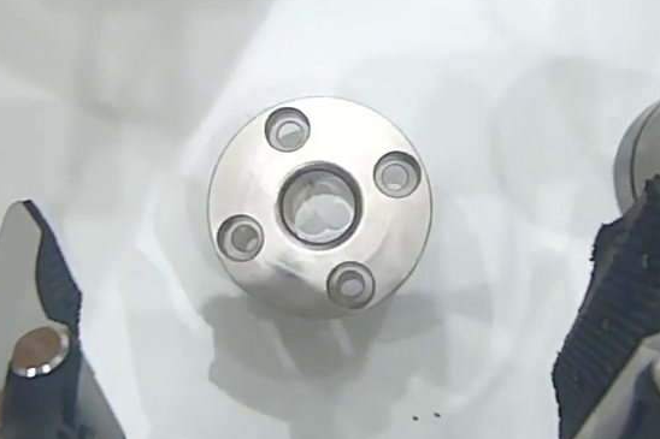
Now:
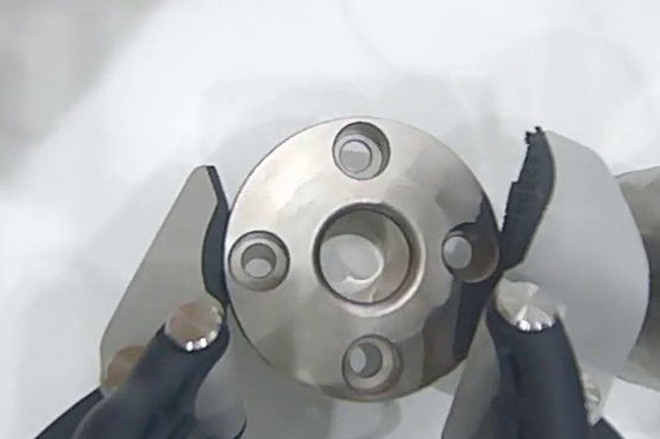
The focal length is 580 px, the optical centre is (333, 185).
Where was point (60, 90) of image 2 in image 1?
[203, 93]
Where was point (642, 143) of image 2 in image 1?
out of view
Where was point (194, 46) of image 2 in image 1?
[297, 42]
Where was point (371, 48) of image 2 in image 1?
[440, 19]
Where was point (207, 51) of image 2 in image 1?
[308, 44]
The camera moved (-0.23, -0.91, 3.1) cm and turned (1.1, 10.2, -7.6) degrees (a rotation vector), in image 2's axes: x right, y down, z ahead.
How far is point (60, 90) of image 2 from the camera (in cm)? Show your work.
Match in image 1: (203, 93)
Lens distortion: small
With the camera's turn undone = (203, 93) rotated by (-1.1, -10.2, 7.6) degrees = (103, 75)
Shift in x = 103 − 60 = 43 px
Pixels from centre = 103 − 333 = -230 px
Depth = (focal length × move right − pixels from centre × move ahead) ÷ shift = (580 × (-0.23) − (-230) × 3.1) ÷ 43 = (-133.4 − (-713)) ÷ 43 = 579.6 ÷ 43 = 13.5 cm
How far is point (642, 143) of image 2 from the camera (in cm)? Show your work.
Match in image 1: out of view, so can't triangulate
Depth ≈ 14.5 cm
